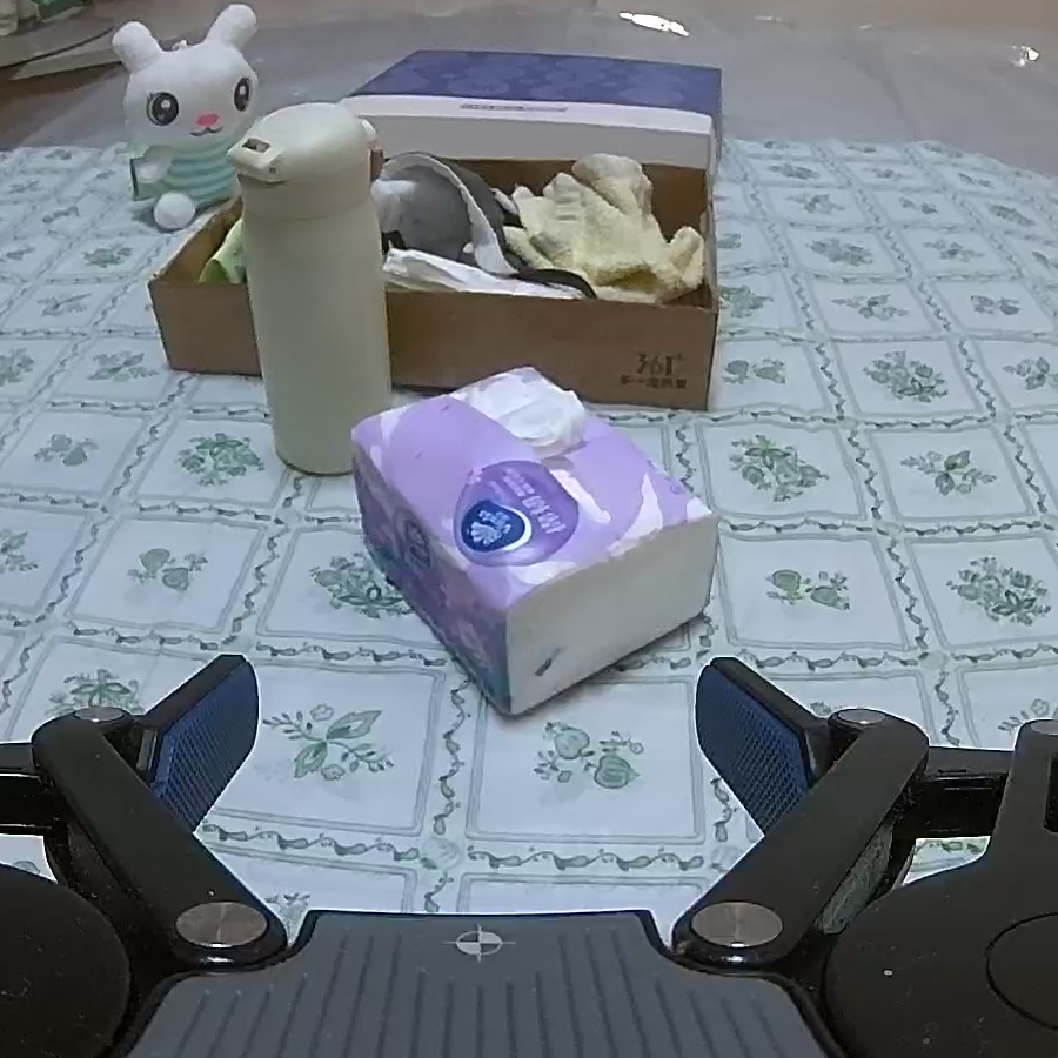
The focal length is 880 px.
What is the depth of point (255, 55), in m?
1.198
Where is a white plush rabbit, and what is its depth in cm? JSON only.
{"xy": [188, 95], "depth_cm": 66.0}
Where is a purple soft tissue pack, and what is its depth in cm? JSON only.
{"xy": [522, 526], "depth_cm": 31.4}
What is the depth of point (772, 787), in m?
0.109
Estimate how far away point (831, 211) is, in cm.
68.4
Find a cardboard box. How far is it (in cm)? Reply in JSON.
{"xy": [607, 350], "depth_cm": 47.2}
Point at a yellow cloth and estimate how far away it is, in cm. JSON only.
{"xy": [594, 222], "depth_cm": 54.6}
